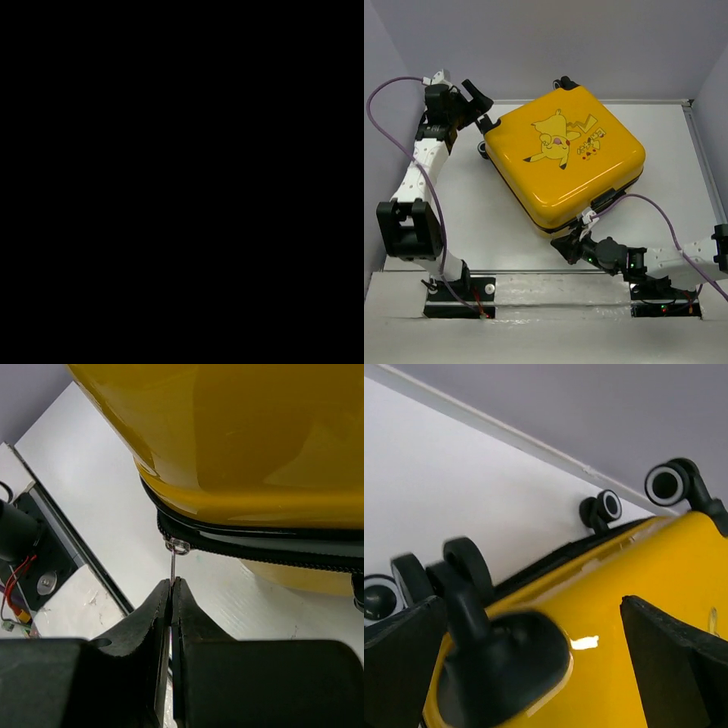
Is the black wheel bracket located at 499,666 found on the right side of the jaws from the camera's view?
Nope
How long is a straight line from the fingertips to the yellow shell located at 606,670? Answer in cm.
9.9 centimeters
If I'm looking through this camera, how far away is the black wheel bracket located at 499,666? Answer in cm.
18.0 centimeters
